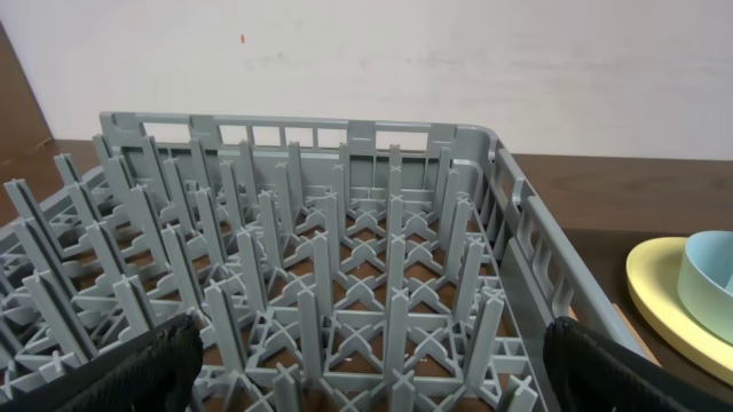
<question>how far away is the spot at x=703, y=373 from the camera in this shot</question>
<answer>about 26.8 cm</answer>
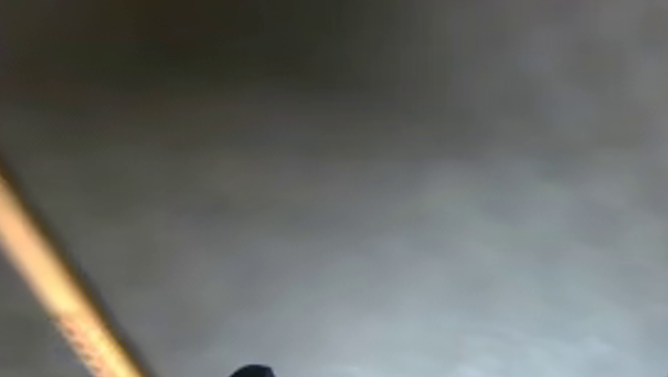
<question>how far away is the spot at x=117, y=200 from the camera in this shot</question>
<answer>about 19.2 cm</answer>
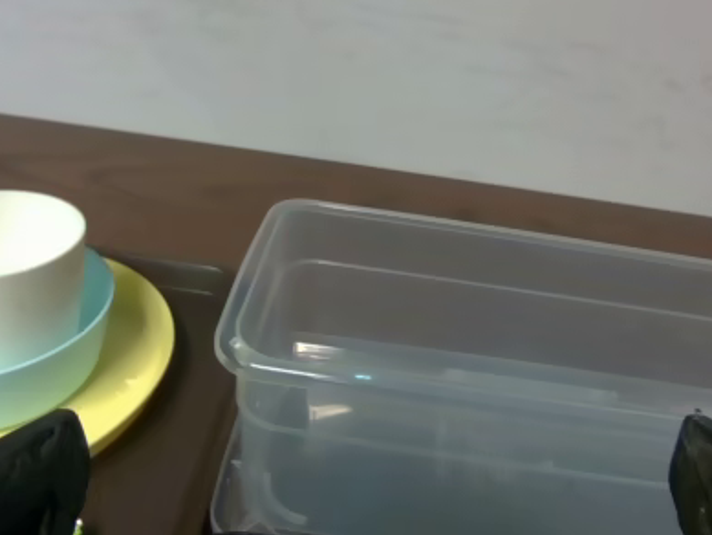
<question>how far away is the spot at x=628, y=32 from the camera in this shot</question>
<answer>about 52.9 cm</answer>
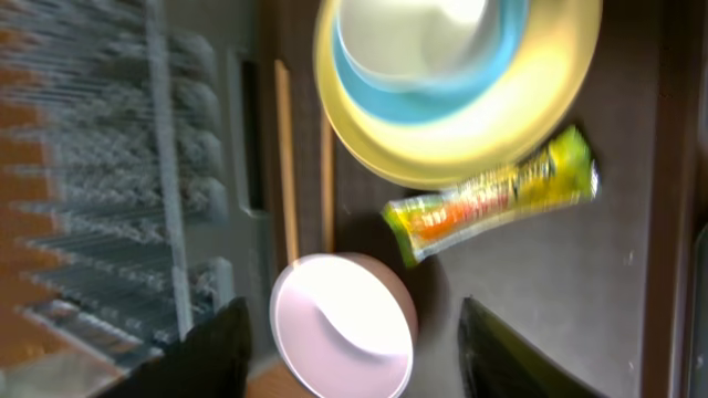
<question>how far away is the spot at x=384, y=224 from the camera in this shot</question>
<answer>about 28.6 cm</answer>
